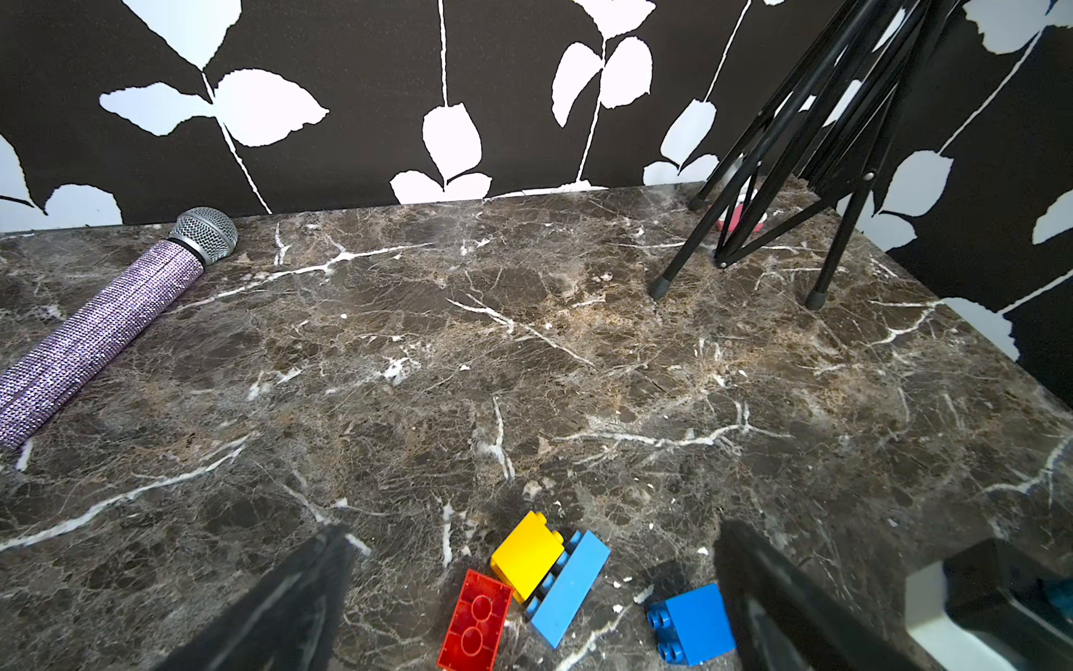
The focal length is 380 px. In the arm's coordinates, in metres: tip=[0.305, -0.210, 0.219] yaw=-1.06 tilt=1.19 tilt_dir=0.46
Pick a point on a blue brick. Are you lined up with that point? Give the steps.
Blue brick: pixel (553, 606)
Spot straight below the gripper: (491, 621)
Gap right in the image: about 0.037 m
Gap up in the image: about 0.006 m
Image right, in the arm's axes = (cos(yaw), sin(yaw)) = (cos(-1.06), sin(-1.06)) = (0.489, -0.872)
Image up, in the arm's axes = (-sin(yaw), cos(yaw)) = (0.872, 0.489)
Move = gap right * image right + gap up * image up = 0.037 * (0.489, -0.872) + 0.006 * (0.872, 0.489) = (0.023, -0.029) m
Goal = tip + move = (0.305, -0.210) + (0.023, -0.029) = (0.328, -0.239) m
Distance to move = sqrt(0.023^2 + (-0.029)^2) = 0.037 m
Lined up (within 0.02 m)? 0.037 >= 0.02, so no
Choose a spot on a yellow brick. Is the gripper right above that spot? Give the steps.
Yellow brick: pixel (523, 560)
Spot straight below the gripper: (491, 621)
Gap right in the image: about 0.018 m
Gap up in the image: about 0.029 m
Image right, in the arm's axes = (cos(yaw), sin(yaw)) = (cos(-1.06), sin(-1.06)) = (0.489, -0.872)
Image up, in the arm's axes = (-sin(yaw), cos(yaw)) = (0.872, 0.489)
Move = gap right * image right + gap up * image up = 0.018 * (0.489, -0.872) + 0.029 * (0.872, 0.489) = (0.034, -0.002) m
Goal = tip + move = (0.305, -0.210) + (0.034, -0.002) = (0.339, -0.212) m
Distance to move = sqrt(0.034^2 + (-0.002)^2) = 0.034 m
Lined up (within 0.02 m)? 0.034 >= 0.02, so no
